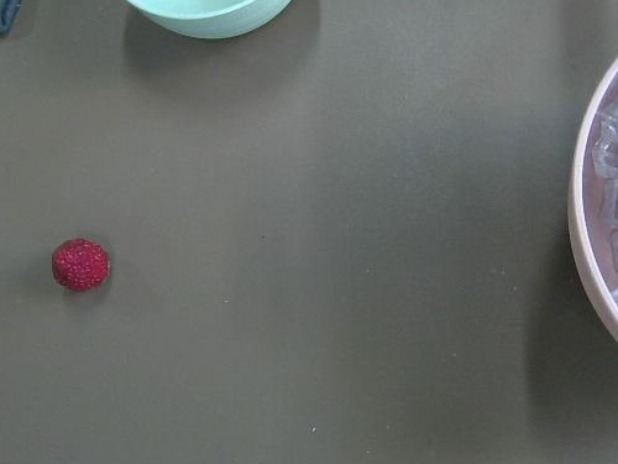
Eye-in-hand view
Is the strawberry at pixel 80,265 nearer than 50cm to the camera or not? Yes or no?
Yes.
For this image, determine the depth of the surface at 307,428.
About 31.2cm.
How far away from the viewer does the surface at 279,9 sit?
About 35.3cm.
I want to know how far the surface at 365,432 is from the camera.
About 30.7cm.
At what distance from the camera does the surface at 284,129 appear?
About 36.0cm.
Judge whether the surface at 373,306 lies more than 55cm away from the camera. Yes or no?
No.
